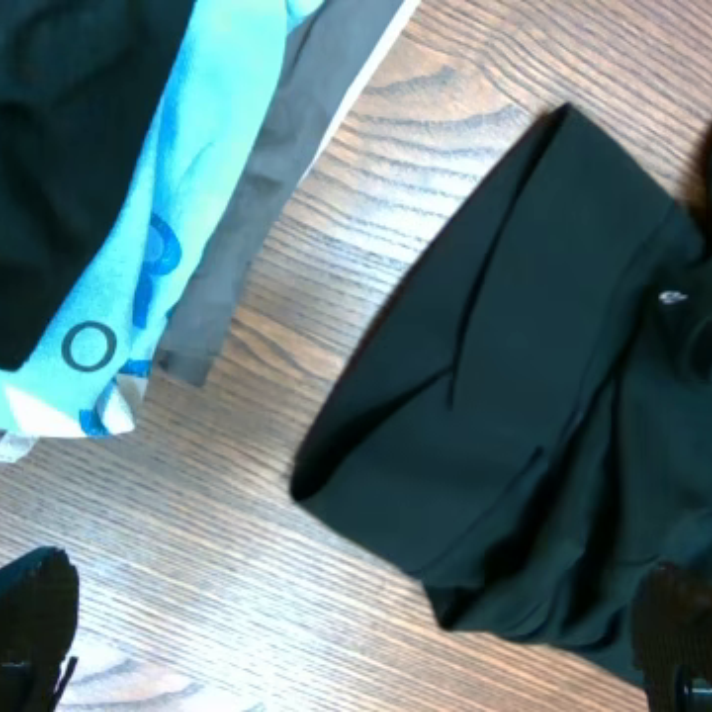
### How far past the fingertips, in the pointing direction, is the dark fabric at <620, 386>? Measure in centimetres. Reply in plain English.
Along the gripper's pointing direction, the dark fabric at <620, 386> lies ahead of the fingertips by 17.9 centimetres.

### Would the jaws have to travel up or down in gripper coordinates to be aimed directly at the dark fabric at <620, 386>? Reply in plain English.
In the tool frame, the vertical direction toward the dark fabric at <620, 386> is down.

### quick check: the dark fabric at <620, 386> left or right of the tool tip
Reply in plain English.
With respect to the fingers, the dark fabric at <620, 386> is located on the right.

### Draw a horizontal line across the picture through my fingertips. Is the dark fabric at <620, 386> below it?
No.

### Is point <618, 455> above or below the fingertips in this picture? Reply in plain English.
In the picture, point <618, 455> is above the fingertips.

